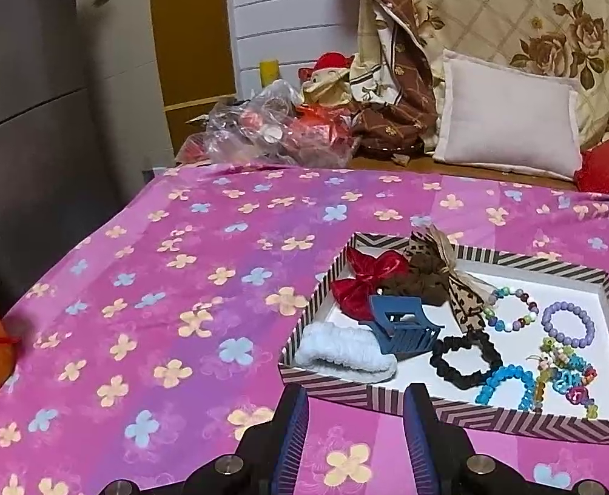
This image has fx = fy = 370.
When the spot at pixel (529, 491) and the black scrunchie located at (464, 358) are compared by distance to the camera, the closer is the spot at pixel (529, 491).
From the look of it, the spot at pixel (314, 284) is 448mm from the camera.
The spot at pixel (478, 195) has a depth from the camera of 616mm.
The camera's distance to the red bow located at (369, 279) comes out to 409mm.
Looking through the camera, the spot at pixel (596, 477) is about 180mm away.
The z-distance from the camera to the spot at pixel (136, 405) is 319mm.
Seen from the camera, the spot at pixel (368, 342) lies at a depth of 310mm.
